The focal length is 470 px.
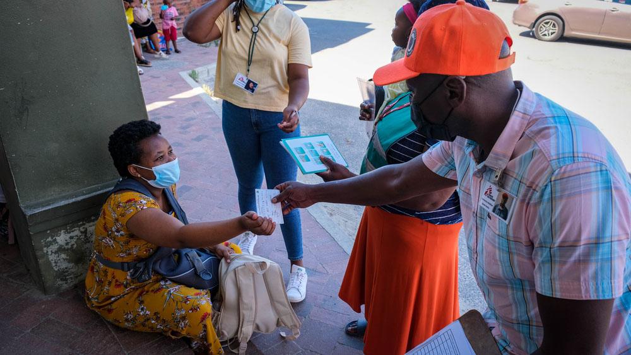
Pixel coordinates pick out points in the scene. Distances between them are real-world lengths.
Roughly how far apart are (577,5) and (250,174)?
12769 millimetres

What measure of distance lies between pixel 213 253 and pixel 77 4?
5.40 ft

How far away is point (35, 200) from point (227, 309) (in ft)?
4.31

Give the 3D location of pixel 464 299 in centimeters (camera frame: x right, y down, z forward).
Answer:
(114, 93, 361)

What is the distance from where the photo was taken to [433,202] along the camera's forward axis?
2.18 m

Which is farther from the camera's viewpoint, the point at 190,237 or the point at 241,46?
the point at 241,46

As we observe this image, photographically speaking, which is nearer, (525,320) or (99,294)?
(525,320)

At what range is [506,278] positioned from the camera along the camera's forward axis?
145 centimetres

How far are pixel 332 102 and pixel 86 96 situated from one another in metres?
5.65

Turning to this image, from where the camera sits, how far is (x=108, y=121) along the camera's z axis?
2957 mm

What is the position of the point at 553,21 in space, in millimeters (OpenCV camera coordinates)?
(6568, -4326, 13031)

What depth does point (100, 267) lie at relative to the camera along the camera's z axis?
2.69 metres

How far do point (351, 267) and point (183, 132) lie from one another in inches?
166

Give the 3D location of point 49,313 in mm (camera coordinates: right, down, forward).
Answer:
(-1639, 836, 2904)

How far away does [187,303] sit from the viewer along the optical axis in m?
2.53

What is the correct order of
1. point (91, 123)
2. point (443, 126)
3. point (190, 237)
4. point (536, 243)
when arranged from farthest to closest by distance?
point (91, 123), point (190, 237), point (443, 126), point (536, 243)

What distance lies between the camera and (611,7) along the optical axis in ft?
40.7

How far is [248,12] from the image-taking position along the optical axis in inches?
124

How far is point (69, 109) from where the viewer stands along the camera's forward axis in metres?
2.78

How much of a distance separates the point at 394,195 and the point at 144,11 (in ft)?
32.4

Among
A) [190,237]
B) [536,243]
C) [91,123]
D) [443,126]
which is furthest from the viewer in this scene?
[91,123]

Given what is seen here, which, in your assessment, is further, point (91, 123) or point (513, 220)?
point (91, 123)

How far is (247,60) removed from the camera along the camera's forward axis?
315cm
